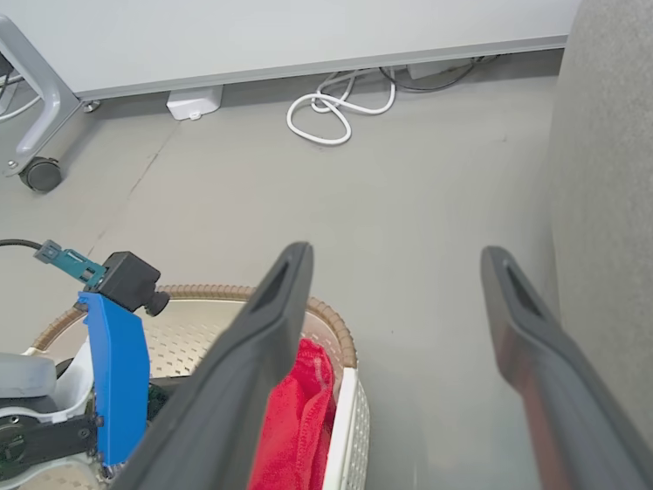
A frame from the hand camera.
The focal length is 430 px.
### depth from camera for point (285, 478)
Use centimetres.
Somewhere near 30 cm.

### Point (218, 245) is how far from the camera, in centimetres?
Estimated at 63 cm.

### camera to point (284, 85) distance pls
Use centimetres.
83 cm or so.

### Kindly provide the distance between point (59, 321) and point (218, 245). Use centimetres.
Roughly 25 cm.

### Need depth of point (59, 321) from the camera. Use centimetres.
I'd estimate 40 cm.

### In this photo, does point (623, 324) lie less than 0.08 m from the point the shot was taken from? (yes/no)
no

